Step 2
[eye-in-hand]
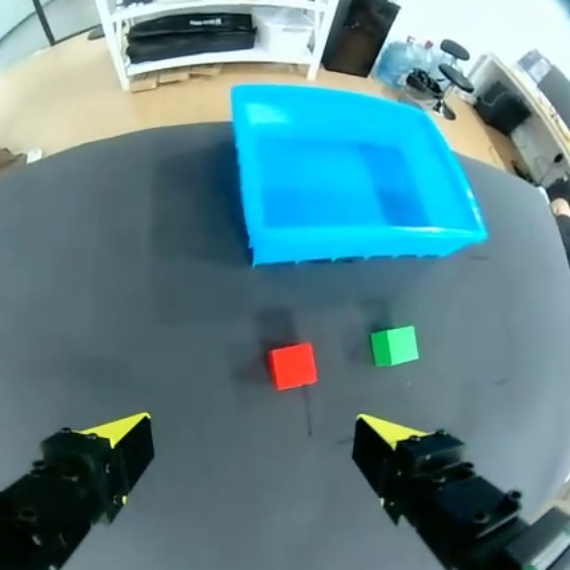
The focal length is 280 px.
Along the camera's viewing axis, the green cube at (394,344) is 20.7 centimeters out.
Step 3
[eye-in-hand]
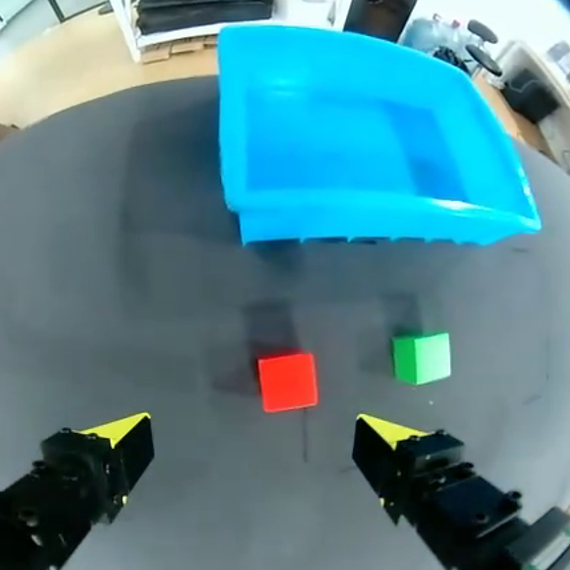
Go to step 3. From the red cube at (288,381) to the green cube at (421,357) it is 8.4 centimeters.
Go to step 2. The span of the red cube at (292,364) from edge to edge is 3.3 centimeters.
